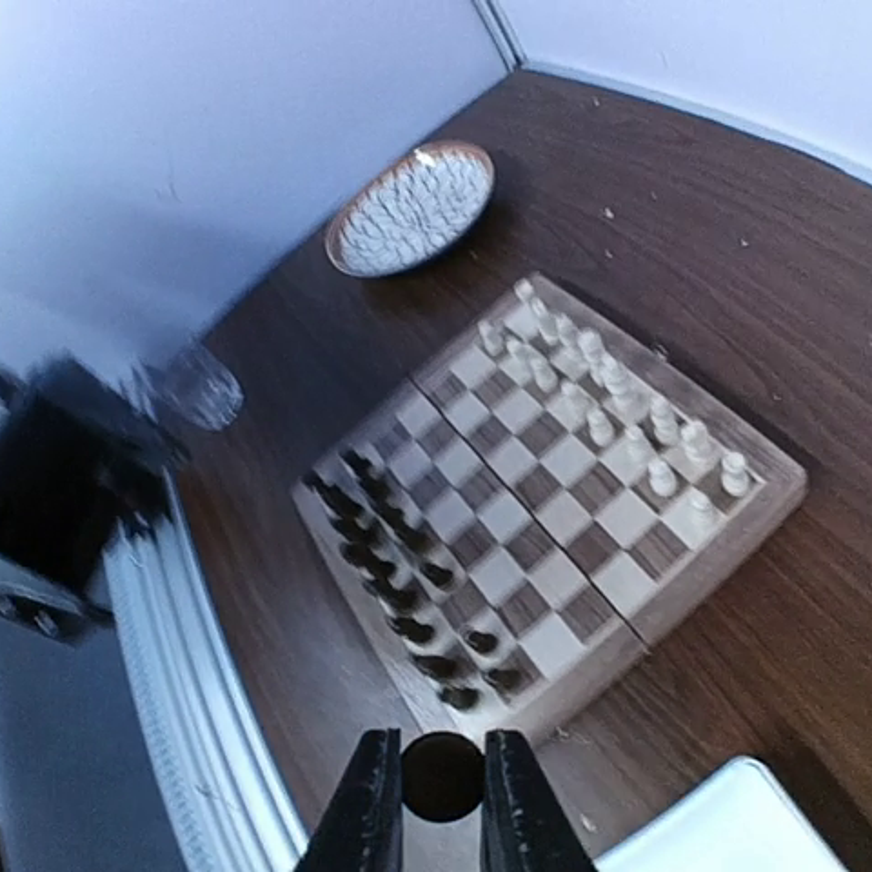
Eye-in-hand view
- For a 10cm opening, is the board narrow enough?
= no
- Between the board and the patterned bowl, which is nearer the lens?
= board
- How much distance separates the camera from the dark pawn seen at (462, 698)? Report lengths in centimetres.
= 35.9
